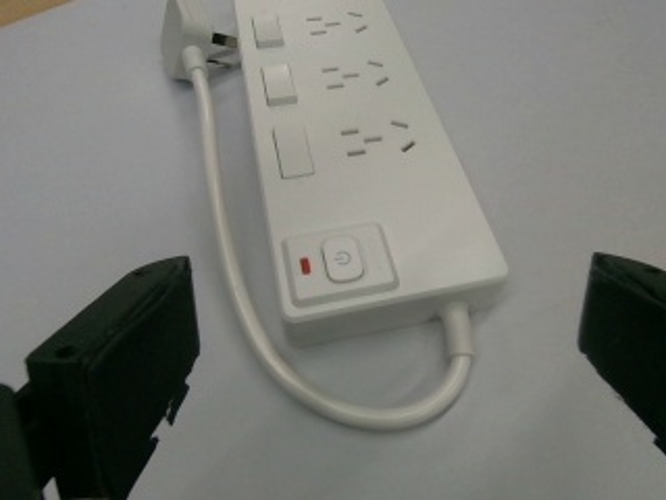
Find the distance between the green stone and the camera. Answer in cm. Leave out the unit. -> can't see any green stone
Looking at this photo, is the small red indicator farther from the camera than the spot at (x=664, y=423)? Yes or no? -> yes
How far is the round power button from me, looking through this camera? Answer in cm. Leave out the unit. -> 16.4
